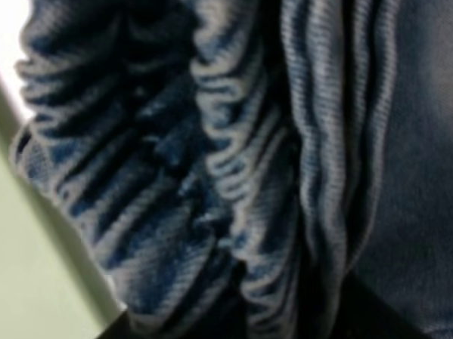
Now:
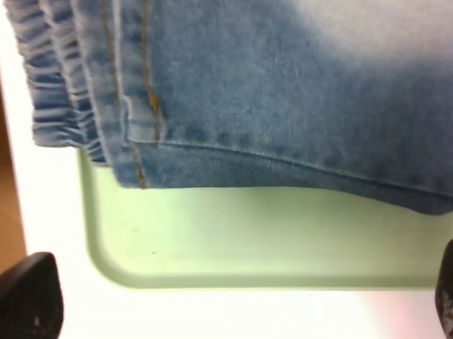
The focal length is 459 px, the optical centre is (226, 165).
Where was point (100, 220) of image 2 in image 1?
out of view
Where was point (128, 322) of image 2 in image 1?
out of view
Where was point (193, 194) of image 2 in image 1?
out of view
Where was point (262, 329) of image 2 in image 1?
out of view
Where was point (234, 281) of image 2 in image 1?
out of view
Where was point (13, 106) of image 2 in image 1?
out of view
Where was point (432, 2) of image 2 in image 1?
out of view
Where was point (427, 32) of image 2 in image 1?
out of view
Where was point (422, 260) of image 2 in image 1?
out of view
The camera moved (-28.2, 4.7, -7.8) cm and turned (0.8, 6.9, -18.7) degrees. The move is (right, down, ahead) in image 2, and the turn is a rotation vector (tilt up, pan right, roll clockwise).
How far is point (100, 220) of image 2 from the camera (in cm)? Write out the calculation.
Match in image 1: out of view, so can't triangulate
Estimated depth: about 29.7 cm
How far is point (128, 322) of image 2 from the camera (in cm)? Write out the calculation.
Match in image 1: out of view, so can't triangulate
Estimated depth: about 32.4 cm
